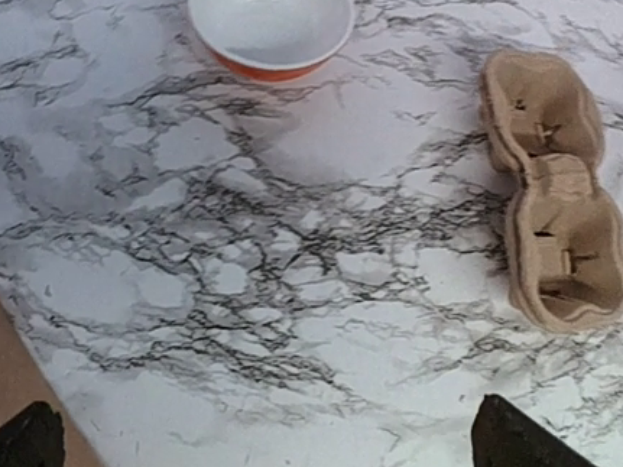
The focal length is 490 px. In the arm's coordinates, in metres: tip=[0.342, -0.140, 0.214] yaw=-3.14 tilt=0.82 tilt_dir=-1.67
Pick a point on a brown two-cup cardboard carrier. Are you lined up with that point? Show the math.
Brown two-cup cardboard carrier: pixel (539, 114)
Where the gripper would land if lowered vertically: (234, 389)
Error right in the picture ~ 0.252 m
Error up in the picture ~ 0.196 m
Picture right, in the arm's axes = (cos(yaw), sin(yaw)) = (cos(-3.14), sin(-3.14)) = (-1.000, -0.002)
Picture up, in the arm's axes = (-sin(yaw), cos(yaw)) = (0.002, -1.000)
Move = error right * picture right + error up * picture up = 0.252 * (-1.000, -0.002) + 0.196 * (0.002, -1.000) = (-0.252, -0.197) m
New position = tip + move = (0.342, -0.140) + (-0.252, -0.197) = (0.090, -0.337) m
Length of the move = sqrt((-0.252)**2 + (-0.197)**2) = 0.320 m
Lined up (within 0.02 m)? 0.320 >= 0.02, so no
